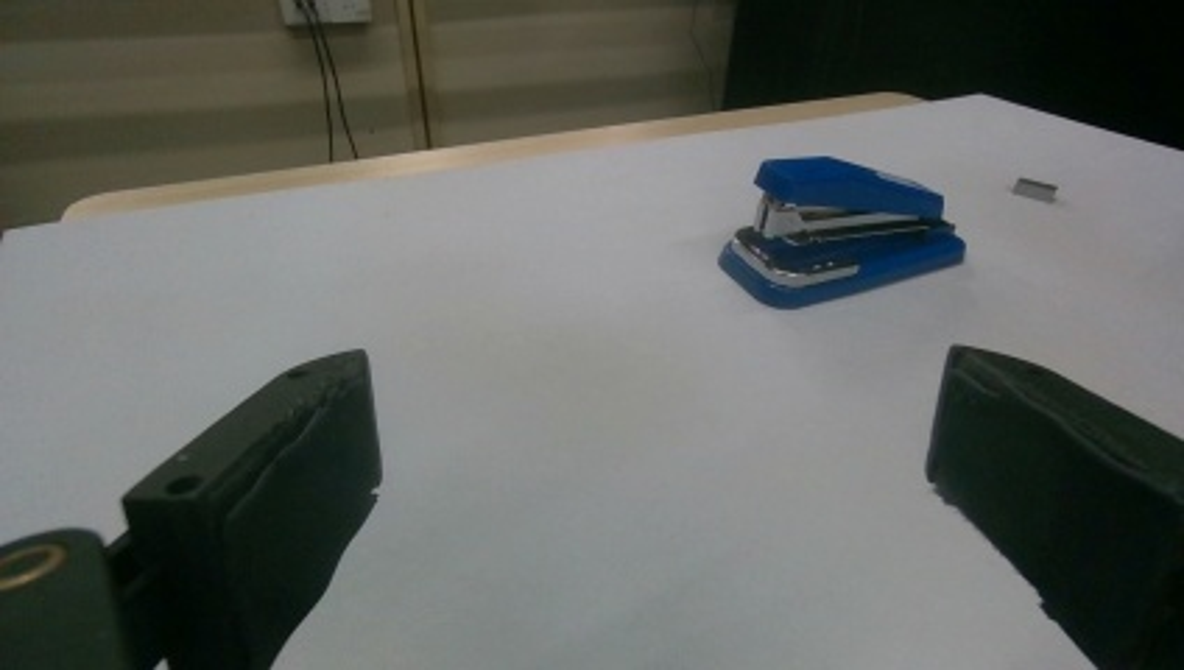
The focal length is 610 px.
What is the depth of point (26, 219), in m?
1.14
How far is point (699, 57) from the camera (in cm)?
176.5
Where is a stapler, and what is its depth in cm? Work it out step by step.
Pixel: (850, 230)
Endpoints: (724, 248), (935, 195)
Size in pixels = sqrt((935 - 724)**2 + (248 - 195)**2) = 218 px
Physical size ~ 11.3 cm
Distance = focal length * physical size / size in pixels = 610 * 11.3 / 218 = 31.6 cm
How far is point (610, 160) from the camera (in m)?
0.43
